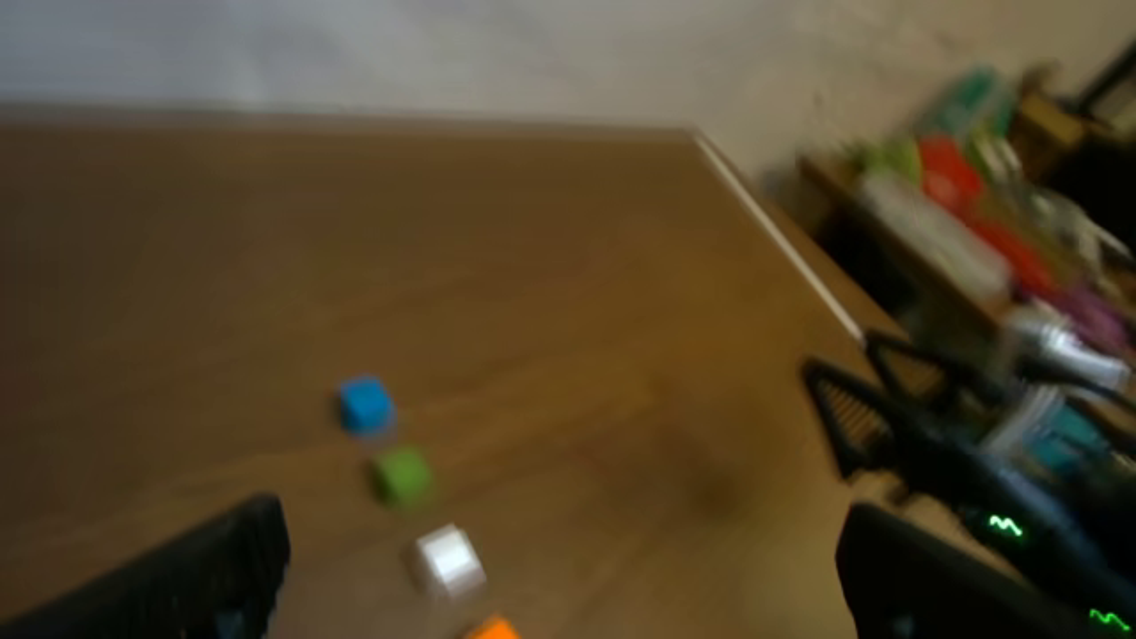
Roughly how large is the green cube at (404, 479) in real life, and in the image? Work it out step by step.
Physical size ≈ 4.2 cm
Opposite edges: (396, 449), (411, 504)
Apparent size = √((411 - 396)² + (504 - 449)²) = 57 px
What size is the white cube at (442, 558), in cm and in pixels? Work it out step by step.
Physical size ≈ 4.3 cm
Opposite edges: (430, 533), (460, 593)
Apparent size = √((460 - 430)² + (593 - 533)²) = 67 px
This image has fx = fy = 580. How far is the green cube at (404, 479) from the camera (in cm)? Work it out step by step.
Depth = focal length × physical size / apparent size = 580 × 4.2 / 57 = 42.7 cm
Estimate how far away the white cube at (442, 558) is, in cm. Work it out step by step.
Depth = focal length × physical size / apparent size = 580 × 4.3 / 67 = 37.2 cm
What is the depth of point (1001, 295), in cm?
119.7
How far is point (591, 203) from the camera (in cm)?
82.8
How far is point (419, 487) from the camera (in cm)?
40.5
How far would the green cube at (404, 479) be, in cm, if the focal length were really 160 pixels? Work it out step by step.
Depth = focal length × physical size / apparent size = 160 × 4.2 / 57 = 11.8 cm
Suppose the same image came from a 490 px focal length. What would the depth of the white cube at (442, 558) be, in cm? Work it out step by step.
Depth = focal length × physical size / apparent size = 490 × 4.3 / 67 = 31.4 cm
